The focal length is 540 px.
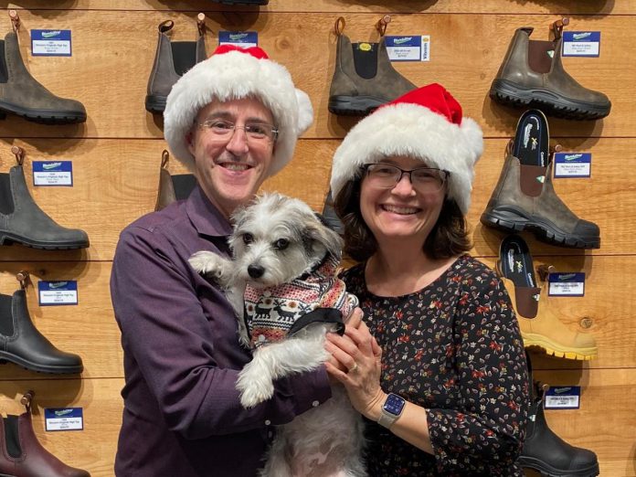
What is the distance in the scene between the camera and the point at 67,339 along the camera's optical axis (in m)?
2.39

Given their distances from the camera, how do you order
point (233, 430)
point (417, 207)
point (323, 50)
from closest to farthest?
point (233, 430)
point (417, 207)
point (323, 50)

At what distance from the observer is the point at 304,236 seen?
1.43m

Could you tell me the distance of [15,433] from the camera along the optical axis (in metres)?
2.29

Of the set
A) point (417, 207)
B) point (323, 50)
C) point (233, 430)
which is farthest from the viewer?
point (323, 50)

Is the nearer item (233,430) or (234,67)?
(233,430)

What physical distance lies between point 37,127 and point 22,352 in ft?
3.10

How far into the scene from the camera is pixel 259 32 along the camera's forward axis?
2.31 m

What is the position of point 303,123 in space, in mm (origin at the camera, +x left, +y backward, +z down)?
(46, -1772, -374)

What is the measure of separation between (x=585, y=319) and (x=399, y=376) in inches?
62.0

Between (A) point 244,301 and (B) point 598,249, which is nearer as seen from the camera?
(A) point 244,301

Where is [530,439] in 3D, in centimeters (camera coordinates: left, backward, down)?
(-92, -234, 87)

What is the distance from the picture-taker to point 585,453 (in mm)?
2367

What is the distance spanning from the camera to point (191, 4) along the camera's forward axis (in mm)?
2275

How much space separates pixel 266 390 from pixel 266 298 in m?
0.26

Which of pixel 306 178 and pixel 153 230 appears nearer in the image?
pixel 153 230

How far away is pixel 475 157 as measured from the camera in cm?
153

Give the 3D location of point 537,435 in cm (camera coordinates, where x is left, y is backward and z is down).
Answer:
(-95, -236, 85)

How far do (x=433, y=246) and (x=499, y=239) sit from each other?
1.14m

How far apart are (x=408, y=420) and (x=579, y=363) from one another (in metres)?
1.64

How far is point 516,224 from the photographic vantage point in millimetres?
2277

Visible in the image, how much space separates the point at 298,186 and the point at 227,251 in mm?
1027

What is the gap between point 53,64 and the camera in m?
2.29
